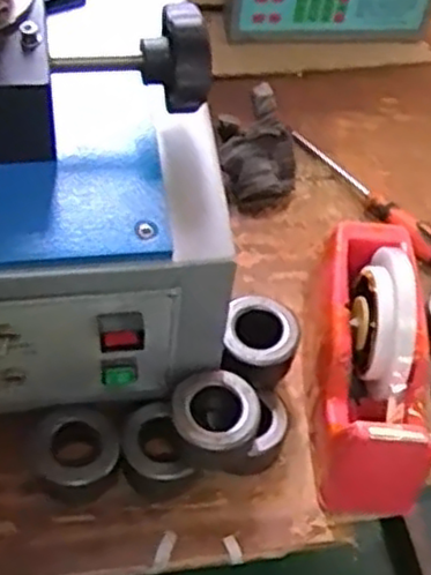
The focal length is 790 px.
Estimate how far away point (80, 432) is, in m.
0.553
